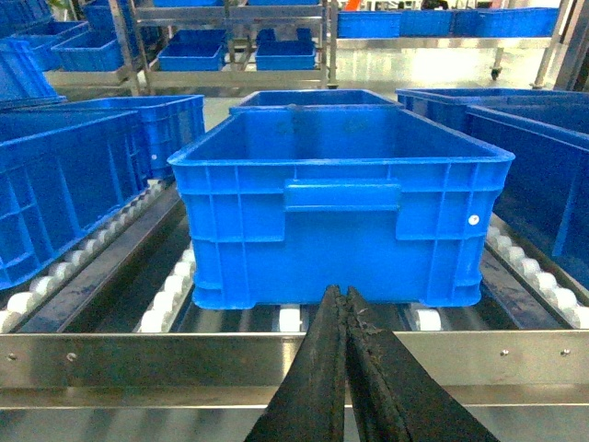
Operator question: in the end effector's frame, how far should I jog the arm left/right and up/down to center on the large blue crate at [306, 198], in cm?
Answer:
left: 0.9, down: 6.9
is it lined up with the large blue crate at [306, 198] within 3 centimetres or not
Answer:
No
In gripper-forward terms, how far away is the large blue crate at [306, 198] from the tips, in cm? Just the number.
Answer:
21.8
